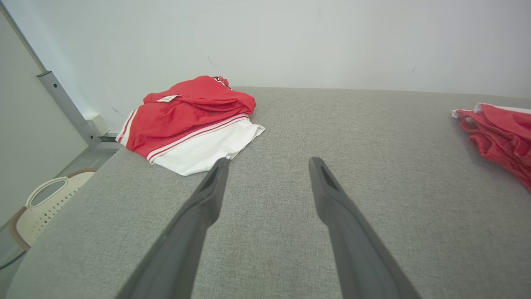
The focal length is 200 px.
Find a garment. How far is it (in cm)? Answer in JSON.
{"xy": [191, 128], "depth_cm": 33.3}
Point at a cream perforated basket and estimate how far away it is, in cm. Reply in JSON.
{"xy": [48, 208], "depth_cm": 55.2}
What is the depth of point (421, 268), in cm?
16.9
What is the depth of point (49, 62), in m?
0.658
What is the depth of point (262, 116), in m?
0.352
